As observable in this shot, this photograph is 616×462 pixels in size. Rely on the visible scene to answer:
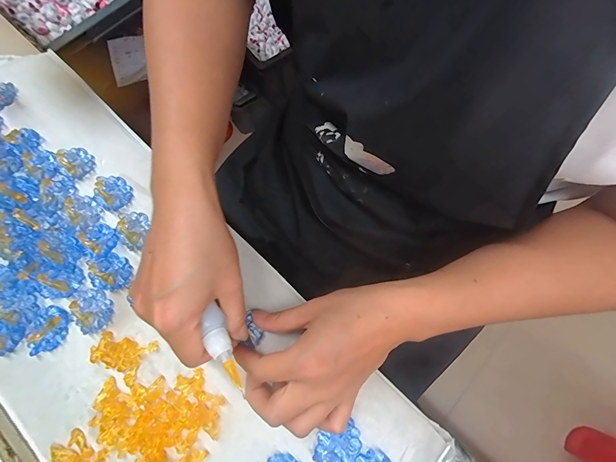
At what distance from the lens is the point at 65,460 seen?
8.76 inches

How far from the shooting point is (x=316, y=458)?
218 millimetres

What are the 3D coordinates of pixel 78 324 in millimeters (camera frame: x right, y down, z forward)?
(-187, 76, 252)

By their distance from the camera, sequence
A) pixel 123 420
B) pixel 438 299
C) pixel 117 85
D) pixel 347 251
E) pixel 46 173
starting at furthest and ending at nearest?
pixel 117 85 > pixel 347 251 > pixel 46 173 > pixel 123 420 > pixel 438 299

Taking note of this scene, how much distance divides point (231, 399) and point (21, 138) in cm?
31.8

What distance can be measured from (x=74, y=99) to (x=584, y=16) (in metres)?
0.431

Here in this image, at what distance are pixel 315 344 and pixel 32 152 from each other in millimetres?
321

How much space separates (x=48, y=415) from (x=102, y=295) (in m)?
0.093

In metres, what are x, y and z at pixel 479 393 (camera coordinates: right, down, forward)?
(0.577, 0.547, 1.034)

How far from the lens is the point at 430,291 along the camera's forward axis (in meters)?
0.209

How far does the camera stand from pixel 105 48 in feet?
1.807

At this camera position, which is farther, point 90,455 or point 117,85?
point 117,85

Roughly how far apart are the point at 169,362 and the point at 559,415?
1165 millimetres

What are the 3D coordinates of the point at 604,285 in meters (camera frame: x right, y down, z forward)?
(0.205, 0.038, 0.213)

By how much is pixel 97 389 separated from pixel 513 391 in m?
1.202

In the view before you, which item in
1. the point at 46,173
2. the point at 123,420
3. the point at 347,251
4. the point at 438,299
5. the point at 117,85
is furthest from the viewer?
the point at 117,85

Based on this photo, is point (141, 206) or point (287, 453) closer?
point (287, 453)

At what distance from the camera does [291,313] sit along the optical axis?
0.751 feet

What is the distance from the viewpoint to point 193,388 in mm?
235

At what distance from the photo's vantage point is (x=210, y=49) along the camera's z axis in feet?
0.710

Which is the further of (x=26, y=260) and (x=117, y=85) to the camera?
(x=117, y=85)

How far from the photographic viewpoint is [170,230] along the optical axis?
0.186 m

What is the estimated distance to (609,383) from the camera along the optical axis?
0.939m
